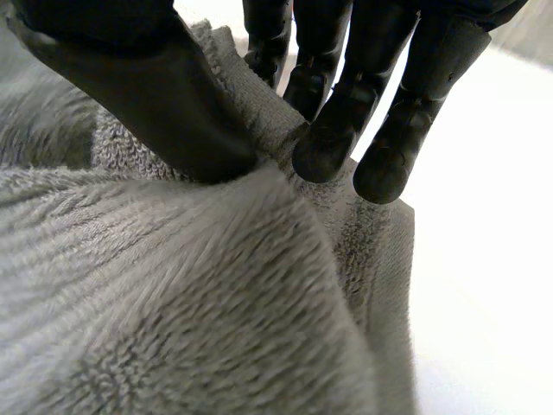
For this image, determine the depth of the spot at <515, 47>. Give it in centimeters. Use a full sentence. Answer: The spot at <515, 47> lies at roughly 53.5 cm from the camera.
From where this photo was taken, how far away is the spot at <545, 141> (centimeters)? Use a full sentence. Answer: The range from the camera to the spot at <545, 141> is 32.8 cm.
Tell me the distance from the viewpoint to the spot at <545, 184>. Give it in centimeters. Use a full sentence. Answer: From the viewpoint of this photo, the spot at <545, 184> is 26.4 cm away.
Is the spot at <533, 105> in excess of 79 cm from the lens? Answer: no
